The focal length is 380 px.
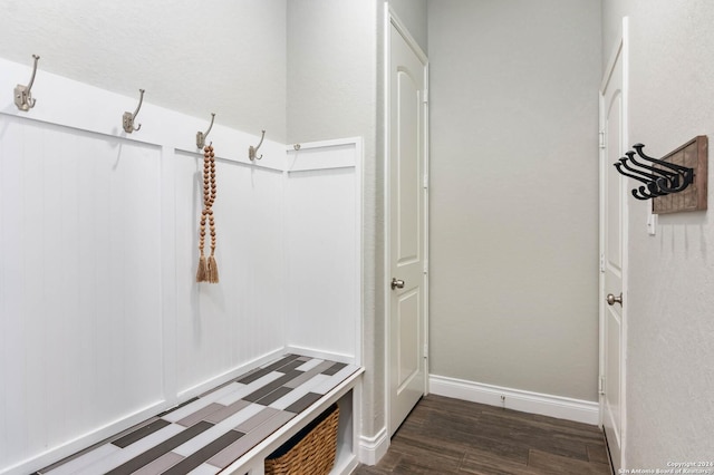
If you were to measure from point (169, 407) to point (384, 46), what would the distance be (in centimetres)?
197

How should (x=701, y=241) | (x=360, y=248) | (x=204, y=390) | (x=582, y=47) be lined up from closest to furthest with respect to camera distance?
(x=701, y=241)
(x=204, y=390)
(x=360, y=248)
(x=582, y=47)

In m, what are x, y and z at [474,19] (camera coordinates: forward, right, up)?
(2.60, 0.81, 1.50)

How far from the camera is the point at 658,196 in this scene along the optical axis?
1010mm

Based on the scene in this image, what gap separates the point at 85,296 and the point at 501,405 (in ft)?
8.07

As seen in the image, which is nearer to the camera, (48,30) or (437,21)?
(48,30)

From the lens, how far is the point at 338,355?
2018 millimetres

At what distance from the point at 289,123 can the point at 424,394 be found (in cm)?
205

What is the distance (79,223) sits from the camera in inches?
47.4

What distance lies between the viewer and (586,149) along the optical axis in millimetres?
2324

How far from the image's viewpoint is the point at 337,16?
6.61 feet

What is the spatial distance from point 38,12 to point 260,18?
1043 millimetres

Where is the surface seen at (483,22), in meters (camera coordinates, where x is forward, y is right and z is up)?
(2.57, 0.86, 1.47)

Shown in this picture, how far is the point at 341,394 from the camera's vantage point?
5.75 feet

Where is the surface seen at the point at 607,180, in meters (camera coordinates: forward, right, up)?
(2.12, 1.41, 0.32)

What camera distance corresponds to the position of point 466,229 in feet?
8.67

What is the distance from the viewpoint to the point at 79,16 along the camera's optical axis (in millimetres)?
1201

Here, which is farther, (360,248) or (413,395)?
(413,395)

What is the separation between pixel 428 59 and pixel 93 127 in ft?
7.38

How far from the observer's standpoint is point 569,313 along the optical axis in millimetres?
2383

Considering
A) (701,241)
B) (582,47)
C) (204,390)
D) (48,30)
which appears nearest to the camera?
(701,241)

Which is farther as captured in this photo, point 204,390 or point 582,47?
point 582,47

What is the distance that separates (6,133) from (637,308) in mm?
2046
